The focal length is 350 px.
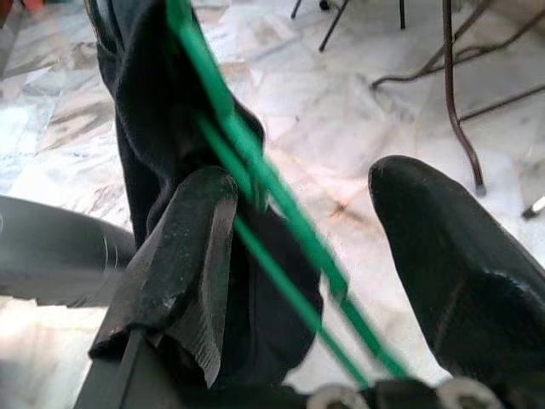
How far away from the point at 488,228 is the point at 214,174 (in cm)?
6.0

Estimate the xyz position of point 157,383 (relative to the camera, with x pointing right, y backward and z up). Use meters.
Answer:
(-0.023, -0.064, -0.035)

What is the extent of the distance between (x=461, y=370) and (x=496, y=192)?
1.091 meters

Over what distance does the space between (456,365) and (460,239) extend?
0.086ft

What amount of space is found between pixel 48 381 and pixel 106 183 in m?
0.614

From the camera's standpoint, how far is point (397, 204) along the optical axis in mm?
83

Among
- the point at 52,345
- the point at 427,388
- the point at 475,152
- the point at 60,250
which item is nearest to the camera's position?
the point at 427,388

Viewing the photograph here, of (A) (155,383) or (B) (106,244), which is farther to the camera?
(B) (106,244)

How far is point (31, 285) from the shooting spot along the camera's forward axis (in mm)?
326

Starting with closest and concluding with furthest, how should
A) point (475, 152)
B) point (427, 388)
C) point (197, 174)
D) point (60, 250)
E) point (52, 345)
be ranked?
point (427, 388), point (197, 174), point (60, 250), point (52, 345), point (475, 152)

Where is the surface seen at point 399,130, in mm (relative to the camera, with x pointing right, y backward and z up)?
(425, -1186, 236)

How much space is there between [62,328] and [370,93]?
127.2 centimetres

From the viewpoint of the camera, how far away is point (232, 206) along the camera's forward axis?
8.5 cm

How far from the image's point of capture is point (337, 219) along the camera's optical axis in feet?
3.284

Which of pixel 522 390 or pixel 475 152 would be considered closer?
pixel 522 390

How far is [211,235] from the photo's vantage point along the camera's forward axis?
6.7 centimetres

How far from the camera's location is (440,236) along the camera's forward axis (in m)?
0.067

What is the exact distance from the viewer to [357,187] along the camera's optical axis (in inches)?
41.57

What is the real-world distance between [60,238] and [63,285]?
0.052 metres

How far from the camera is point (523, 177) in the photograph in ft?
3.266

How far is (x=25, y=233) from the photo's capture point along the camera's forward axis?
307mm

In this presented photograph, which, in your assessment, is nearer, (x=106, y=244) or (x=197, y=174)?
(x=197, y=174)

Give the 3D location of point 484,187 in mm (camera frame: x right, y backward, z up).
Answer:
(585, -968, 31)
